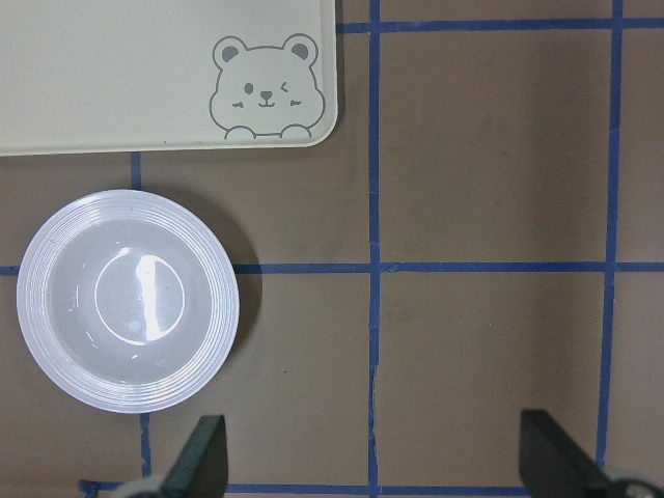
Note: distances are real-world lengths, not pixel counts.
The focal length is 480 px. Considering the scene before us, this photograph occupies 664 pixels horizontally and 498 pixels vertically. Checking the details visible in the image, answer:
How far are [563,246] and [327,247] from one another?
24.0 cm

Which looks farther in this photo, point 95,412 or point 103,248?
point 95,412

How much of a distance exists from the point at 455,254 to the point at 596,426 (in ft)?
0.77

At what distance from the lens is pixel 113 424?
0.52 m

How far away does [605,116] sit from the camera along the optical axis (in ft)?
1.56

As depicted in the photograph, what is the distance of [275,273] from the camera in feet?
1.64

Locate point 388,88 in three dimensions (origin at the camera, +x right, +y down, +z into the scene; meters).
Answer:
(0.054, -0.160, 0.481)

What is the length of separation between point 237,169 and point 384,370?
0.26 metres

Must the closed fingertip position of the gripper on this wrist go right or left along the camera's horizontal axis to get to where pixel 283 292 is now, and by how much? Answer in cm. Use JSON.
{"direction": "left", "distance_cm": 6.4}

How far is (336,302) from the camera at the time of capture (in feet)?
1.64

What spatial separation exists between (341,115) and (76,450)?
1.505 feet

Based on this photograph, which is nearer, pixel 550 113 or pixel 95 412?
pixel 550 113

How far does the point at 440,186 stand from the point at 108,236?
0.34 metres

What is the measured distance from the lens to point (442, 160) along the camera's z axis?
1.593 ft

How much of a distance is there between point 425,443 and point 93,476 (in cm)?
36.3

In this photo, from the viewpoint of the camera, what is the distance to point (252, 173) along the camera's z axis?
1.616 feet

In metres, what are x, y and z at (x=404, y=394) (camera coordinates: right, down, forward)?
(0.073, 0.153, 0.506)

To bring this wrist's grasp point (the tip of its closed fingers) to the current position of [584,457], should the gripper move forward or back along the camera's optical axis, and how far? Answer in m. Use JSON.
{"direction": "back", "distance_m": 0.043}

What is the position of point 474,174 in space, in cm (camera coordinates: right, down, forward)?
(14.1, -7.5, 48.5)

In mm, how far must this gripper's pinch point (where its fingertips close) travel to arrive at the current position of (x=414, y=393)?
366

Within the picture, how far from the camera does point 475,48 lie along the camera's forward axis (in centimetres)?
47.5

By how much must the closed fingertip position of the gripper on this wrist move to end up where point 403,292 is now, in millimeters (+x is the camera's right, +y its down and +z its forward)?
(59, -13, 338)

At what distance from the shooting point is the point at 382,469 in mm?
514

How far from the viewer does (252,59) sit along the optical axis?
480 mm
